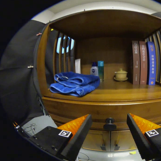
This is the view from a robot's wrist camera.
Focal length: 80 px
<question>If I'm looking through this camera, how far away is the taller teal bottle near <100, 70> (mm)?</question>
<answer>448 millimeters</answer>
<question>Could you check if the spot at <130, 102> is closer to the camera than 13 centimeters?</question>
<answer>Nope</answer>
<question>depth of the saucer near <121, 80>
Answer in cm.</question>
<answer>39.7 centimeters</answer>
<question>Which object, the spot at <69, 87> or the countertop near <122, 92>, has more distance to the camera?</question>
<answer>The spot at <69, 87></answer>
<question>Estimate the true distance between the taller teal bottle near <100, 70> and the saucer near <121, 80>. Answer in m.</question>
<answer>0.139 meters</answer>
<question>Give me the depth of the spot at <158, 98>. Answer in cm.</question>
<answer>13.0 centimeters</answer>
